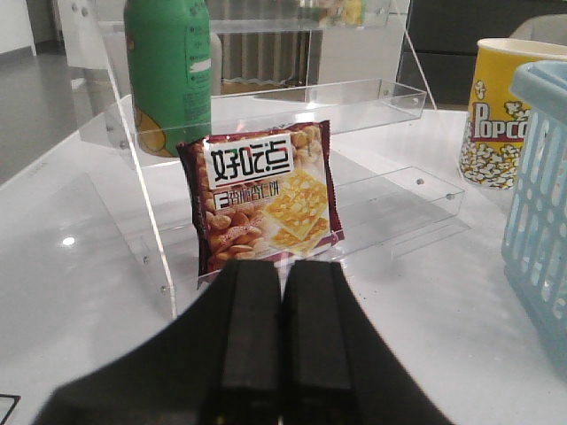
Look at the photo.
**Question:** For my depth test, please say which of the surface at (41, 166) and the surface at (342, 319) is the farther object.
**Answer:** The surface at (41, 166).

**Question:** Judging from the image, how far is the surface at (342, 319) from the surface at (14, 382)?
**Answer:** ~28.4 cm.

**Question:** Which is further into the scene, the surface at (171, 173) or the surface at (14, 382)?
**Answer:** The surface at (171, 173).

**Question:** For the surface at (498, 73) and the surface at (26, 379), whose distance to the camera is larger?
**Answer:** The surface at (498, 73).

**Question:** The surface at (110, 212) is how far from the camera?
**Answer:** ~47.9 cm.

